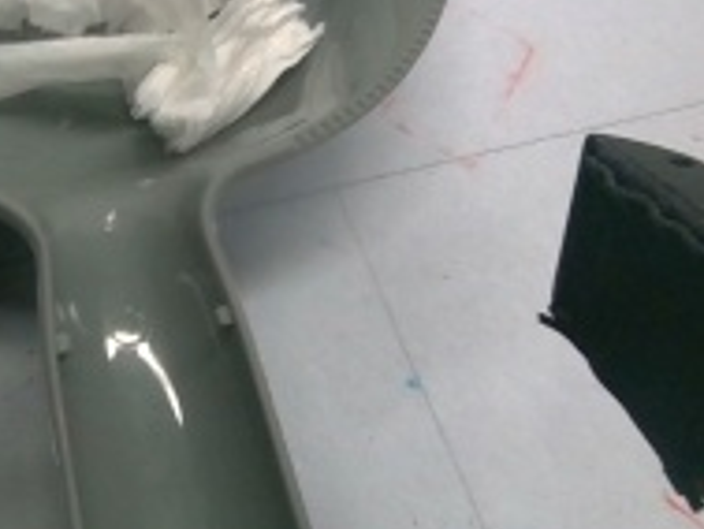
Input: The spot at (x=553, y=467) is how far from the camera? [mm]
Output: The range from the camera to the spot at (x=553, y=467) is 157 millimeters.
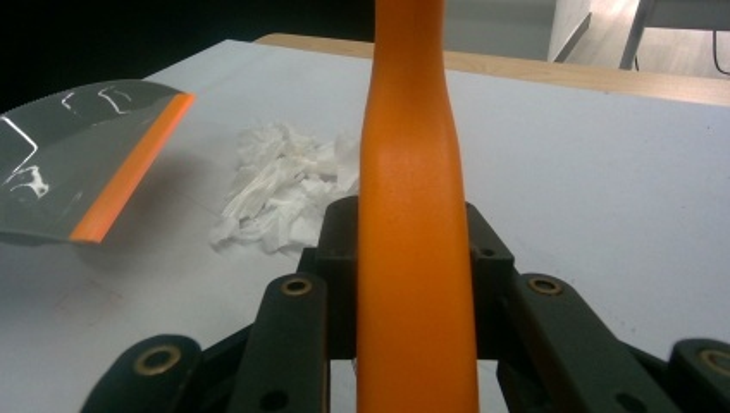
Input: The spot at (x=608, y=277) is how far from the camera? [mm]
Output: The range from the camera to the spot at (x=608, y=277) is 208 millimeters.
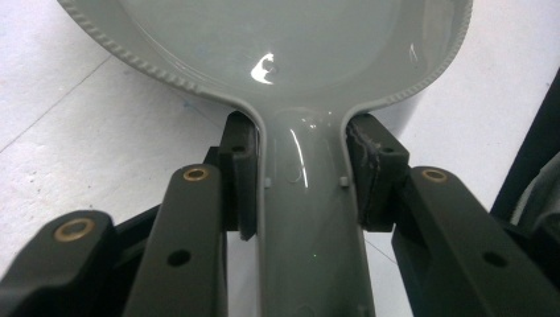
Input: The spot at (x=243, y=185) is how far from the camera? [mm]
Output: The range from the camera to the spot at (x=243, y=185) is 82 millimeters.
